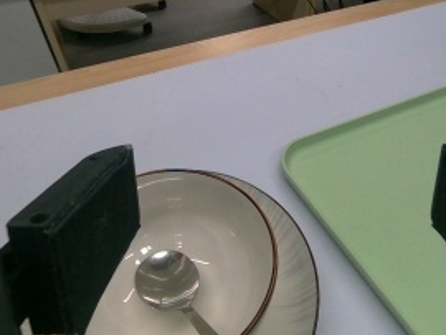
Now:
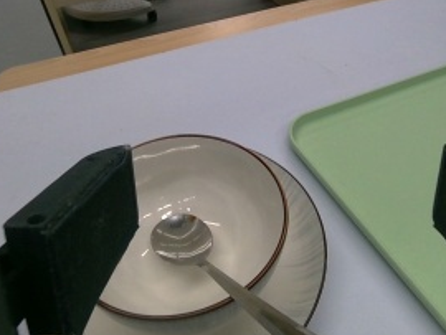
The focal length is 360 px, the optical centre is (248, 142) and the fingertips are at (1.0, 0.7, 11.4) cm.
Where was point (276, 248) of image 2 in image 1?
[267, 293]
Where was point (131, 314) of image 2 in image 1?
out of view
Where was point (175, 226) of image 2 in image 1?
[160, 268]
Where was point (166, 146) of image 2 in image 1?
[153, 178]
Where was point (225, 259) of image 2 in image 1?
[212, 302]
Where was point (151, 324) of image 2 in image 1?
out of view
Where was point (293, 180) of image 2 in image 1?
[283, 213]
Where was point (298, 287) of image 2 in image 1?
[289, 332]
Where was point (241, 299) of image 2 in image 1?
out of view
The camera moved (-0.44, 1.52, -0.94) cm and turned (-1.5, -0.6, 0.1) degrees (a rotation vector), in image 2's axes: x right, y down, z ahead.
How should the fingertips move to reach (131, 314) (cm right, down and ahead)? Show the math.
In image 1: out of view, so can't triangulate
Estimated depth ~ 15.2 cm
Right of the camera ~ -5.0 cm
Down from the camera ~ 7.4 cm
Offset = (right, down, depth) - fingertips = (-5.0, 7.4, 15.2) - (1.0, 0.7, 11.4) = (-6.0, 6.7, 3.8) cm
Would closing now pinch that exact spot? no
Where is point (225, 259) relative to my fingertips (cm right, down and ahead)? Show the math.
In image 1: (212, 302)
Lens distortion: small
With the camera's turn undone = (212, 302) rotated by (1.5, 0.6, -0.1) degrees = (216, 291)
Disparity in y = 291 - 259 = 32 px
Pixels from centre = 291 - 142 = 149 px
Depth = (focal length * move down - pixels from centre * move ahead) / disparity = (360 * 1.52 - 149 * (-0.94)) / 32 = (547.2 - (-140.06)) / 32 = 687.26 / 32 = 21.5 cm
Right of the camera = (x - centre x) * depth / focal length = (225 - 248) * 21.5 / 360 = -1.4 cm
Down from the camera = (y - centre y) * depth / focal length = (259 - 142) * 21.5 / 360 = 7.0 cm
Offset = (right, down, depth) - fingertips = (-1.4, 7.0, 21.5) - (1.0, 0.7, 11.4) = (-2.4, 6.3, 10.1) cm
Would closing now pinch that exact spot? no
